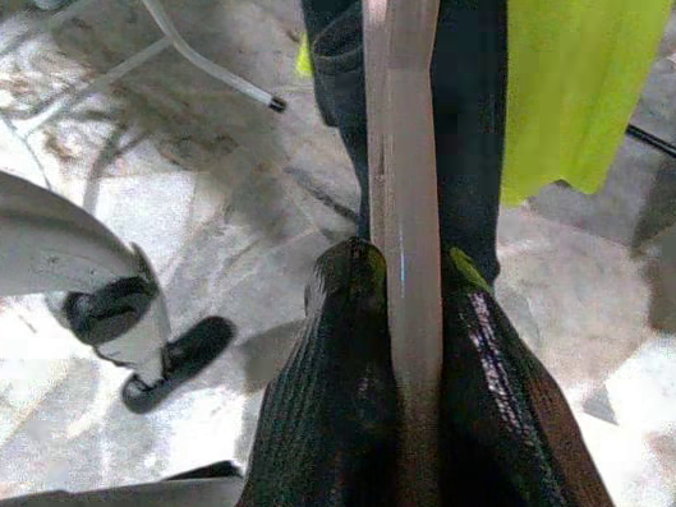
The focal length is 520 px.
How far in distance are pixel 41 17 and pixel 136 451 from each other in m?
0.954

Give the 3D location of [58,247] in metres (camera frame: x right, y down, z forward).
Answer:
(-0.208, -0.005, 0.387)

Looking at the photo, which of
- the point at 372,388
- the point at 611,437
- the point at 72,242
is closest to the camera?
the point at 372,388

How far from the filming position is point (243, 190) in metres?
0.925

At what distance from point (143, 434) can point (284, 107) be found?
617 millimetres

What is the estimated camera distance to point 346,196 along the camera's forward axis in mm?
910

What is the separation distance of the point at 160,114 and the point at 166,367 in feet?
1.652

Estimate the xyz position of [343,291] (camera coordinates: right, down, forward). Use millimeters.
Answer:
(1, 5, 70)

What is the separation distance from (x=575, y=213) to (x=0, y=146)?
107.3cm

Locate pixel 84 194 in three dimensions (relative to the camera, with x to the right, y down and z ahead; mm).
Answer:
(-460, -108, 941)

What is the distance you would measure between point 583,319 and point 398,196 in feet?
2.738

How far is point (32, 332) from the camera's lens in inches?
34.20

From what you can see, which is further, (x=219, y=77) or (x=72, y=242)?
(x=219, y=77)

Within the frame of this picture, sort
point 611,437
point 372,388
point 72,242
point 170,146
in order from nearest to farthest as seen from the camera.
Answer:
point 372,388 → point 72,242 → point 611,437 → point 170,146

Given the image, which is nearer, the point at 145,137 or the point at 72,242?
the point at 72,242

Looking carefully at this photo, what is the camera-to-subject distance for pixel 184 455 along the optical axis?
0.757m

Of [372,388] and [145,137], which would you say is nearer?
[372,388]

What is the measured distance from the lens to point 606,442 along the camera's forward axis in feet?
2.422

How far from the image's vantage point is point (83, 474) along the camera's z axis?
2.516 ft

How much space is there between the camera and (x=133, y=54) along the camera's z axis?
3.491 ft

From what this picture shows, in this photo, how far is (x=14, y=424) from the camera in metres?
0.807

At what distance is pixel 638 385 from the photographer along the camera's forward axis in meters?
0.764

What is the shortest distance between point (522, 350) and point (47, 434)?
90.1 centimetres
